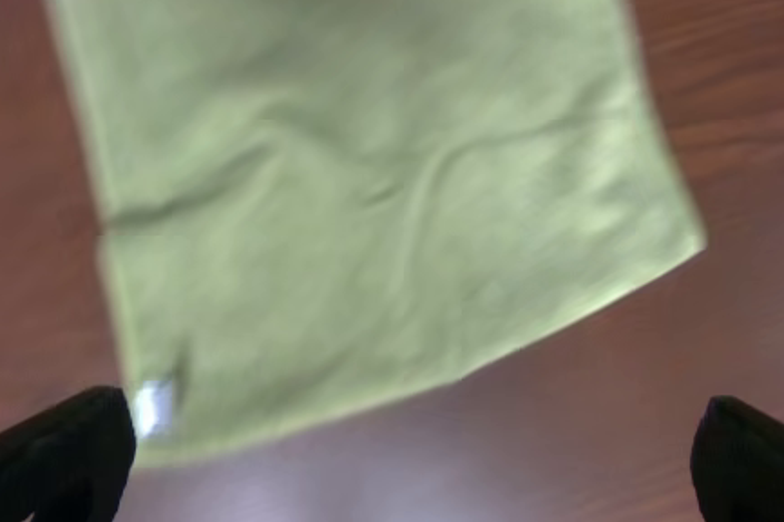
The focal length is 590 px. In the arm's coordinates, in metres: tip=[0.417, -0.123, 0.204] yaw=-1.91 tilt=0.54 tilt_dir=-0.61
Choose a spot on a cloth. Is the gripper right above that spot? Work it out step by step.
Cloth: pixel (390, 189)
Spot straight below the gripper: (340, 305)
Error right in the image ≈ 0.025 m
Error up in the image ≈ 0.061 m
Image right, in the arm's axes = (cos(yaw), sin(yaw)) = (cos(-1.91), sin(-1.91)) = (-0.333, -0.943)
Image up, in the arm's axes = (-sin(yaw), cos(yaw)) = (0.943, -0.333)
Move = error right * image right + error up * image up = 0.025 * (-0.333, -0.943) + 0.061 * (0.943, -0.333) = (0.049, -0.044) m
Goal = tip + move = (0.417, -0.123) + (0.049, -0.044) = (0.466, -0.167) m
Distance to move = sqrt(0.049^2 + (-0.044)^2) = 0.066 m
Lined up (within 0.02 m)? 0.066 >= 0.02, so no
